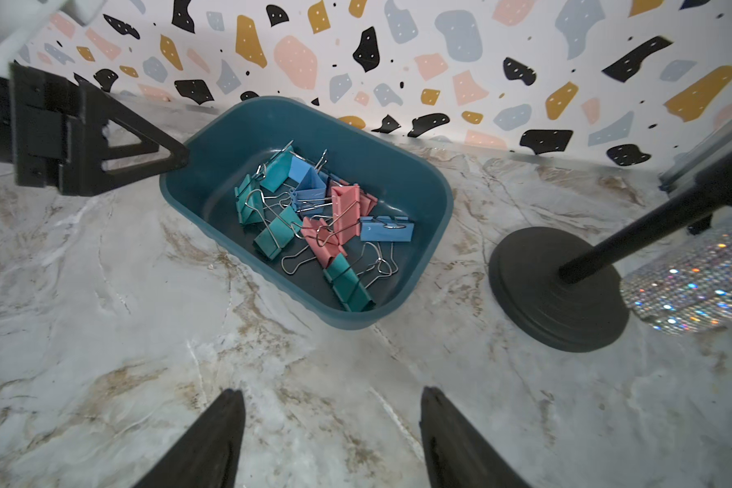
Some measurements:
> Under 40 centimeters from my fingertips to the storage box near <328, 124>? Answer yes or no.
yes
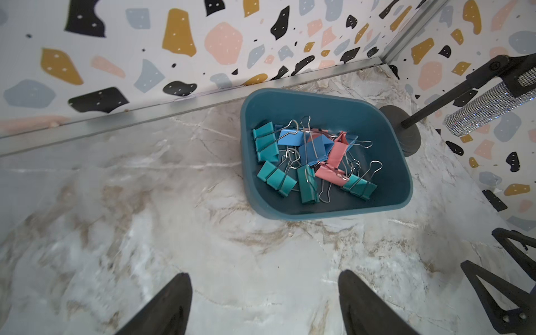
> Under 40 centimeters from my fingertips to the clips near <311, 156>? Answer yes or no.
yes
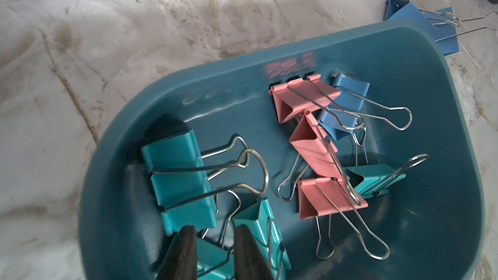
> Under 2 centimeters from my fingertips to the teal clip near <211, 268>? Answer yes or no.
no
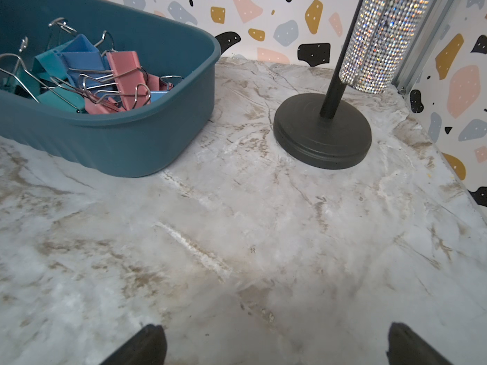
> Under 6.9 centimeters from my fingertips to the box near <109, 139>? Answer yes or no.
no
